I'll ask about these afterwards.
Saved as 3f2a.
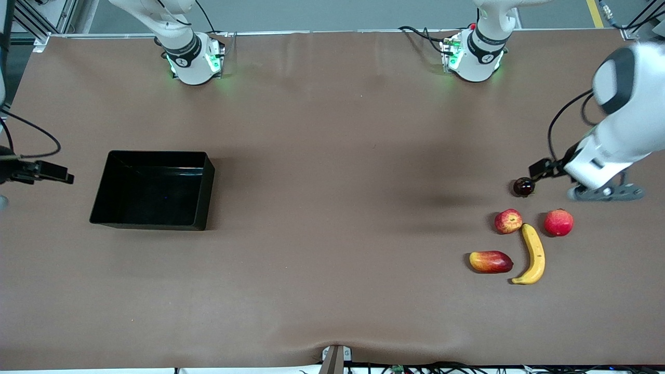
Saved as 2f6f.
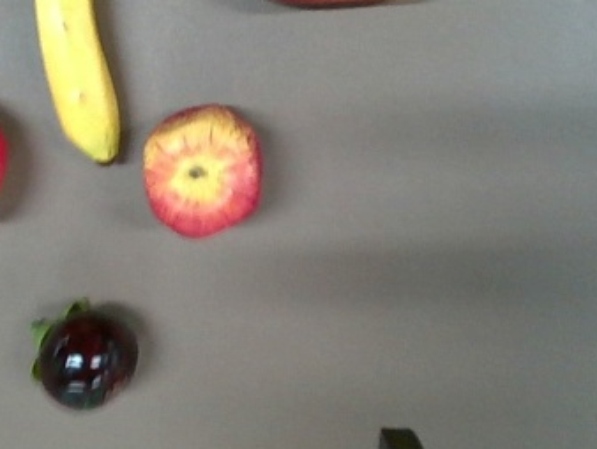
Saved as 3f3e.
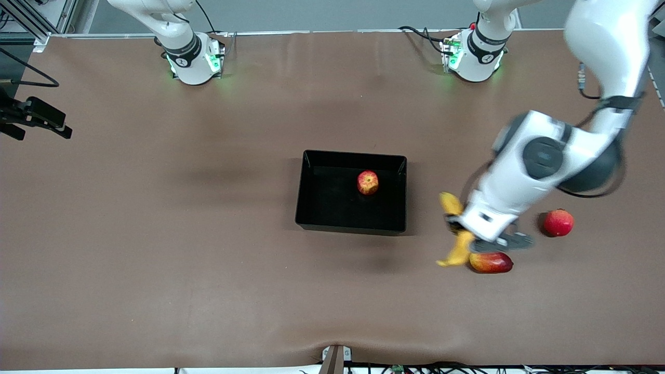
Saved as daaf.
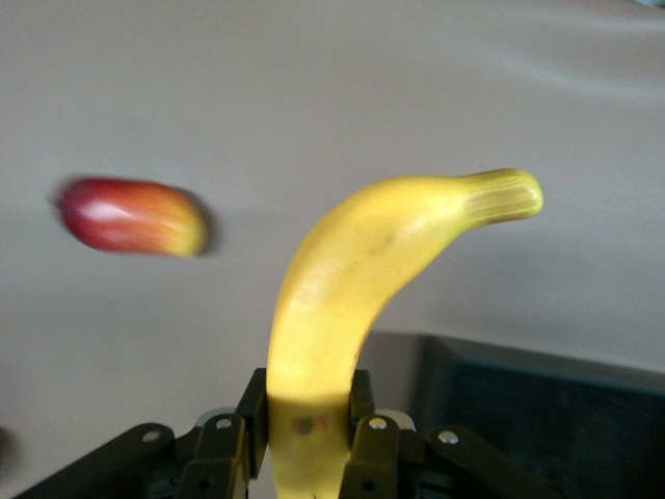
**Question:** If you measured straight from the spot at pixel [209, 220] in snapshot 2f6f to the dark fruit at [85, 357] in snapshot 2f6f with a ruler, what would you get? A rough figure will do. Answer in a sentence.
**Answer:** The real-world distance between the spot at pixel [209, 220] in snapshot 2f6f and the dark fruit at [85, 357] in snapshot 2f6f is approximately 12 cm.

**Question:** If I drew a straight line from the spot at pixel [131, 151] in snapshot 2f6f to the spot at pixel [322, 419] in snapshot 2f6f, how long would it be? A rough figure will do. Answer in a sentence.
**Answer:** The Euclidean distance from the spot at pixel [131, 151] in snapshot 2f6f to the spot at pixel [322, 419] in snapshot 2f6f measures 21 cm.

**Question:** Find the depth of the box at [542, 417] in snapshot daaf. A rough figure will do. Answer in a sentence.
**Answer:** From the lens, the box at [542, 417] in snapshot daaf is about 39 cm away.

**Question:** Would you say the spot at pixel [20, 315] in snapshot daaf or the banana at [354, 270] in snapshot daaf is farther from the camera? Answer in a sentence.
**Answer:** Between the banana at [354, 270] in snapshot daaf and the spot at pixel [20, 315] in snapshot daaf, the one that lies farther from the camera is the spot at pixel [20, 315] in snapshot daaf.

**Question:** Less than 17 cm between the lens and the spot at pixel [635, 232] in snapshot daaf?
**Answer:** Nope

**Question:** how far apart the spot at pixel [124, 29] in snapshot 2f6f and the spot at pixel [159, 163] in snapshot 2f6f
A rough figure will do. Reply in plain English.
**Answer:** Straight-line distance, the spot at pixel [124, 29] in snapshot 2f6f to the spot at pixel [159, 163] in snapshot 2f6f: 10 cm.

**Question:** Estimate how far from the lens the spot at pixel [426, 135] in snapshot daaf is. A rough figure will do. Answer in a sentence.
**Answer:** From the lens, the spot at pixel [426, 135] in snapshot daaf is about 38 cm away.

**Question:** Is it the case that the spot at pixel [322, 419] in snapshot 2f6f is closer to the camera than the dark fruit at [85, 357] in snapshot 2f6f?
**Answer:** Nope

